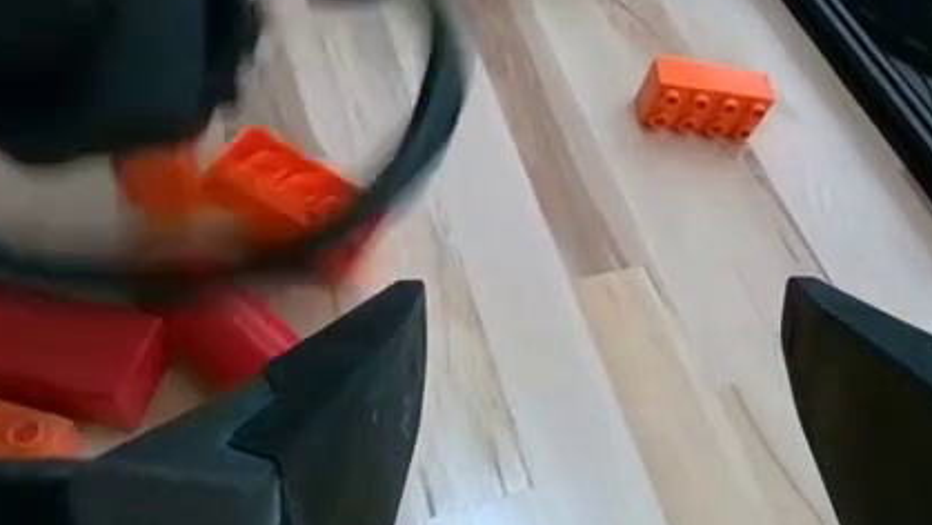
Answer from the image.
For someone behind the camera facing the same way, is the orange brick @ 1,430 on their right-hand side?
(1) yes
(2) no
(2)
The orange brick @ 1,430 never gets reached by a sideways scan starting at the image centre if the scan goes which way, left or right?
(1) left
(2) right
(2)
